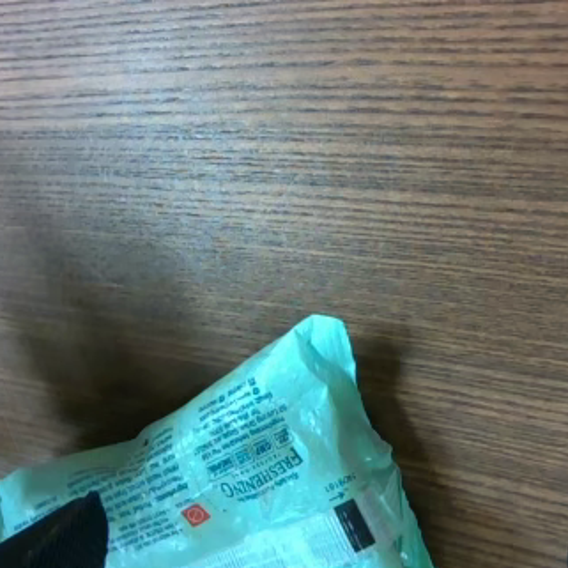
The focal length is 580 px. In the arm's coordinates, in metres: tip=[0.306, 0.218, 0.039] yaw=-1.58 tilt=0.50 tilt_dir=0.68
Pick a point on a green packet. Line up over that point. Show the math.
Green packet: at (266, 540)
Going straight down, the gripper lands at: (379, 477)
Error right in the image ≈ -0.026 m
Error up in the image ≈ -0.017 m
Image right, in the arm's axes = (cos(yaw), sin(yaw)) = (cos(-1.58), sin(-1.58)) = (-0.009, -1.000)
Image up, in the arm's axes = (-sin(yaw), cos(yaw)) = (1.000, -0.009)
Move = error right × image right + error up × image up = -0.026 × (-0.009, -1.000) + (-0.017) × (1.000, -0.009) = (-0.017, 0.026) m
Target = tip + move = (0.306, 0.218) + (-0.017, 0.026) = (0.289, 0.244) m
Distance to move = √((-0.017)² + 0.026²) = 0.031 m
Lined up already (within 0.02 m)? 0.031 ≥ 0.02, so no
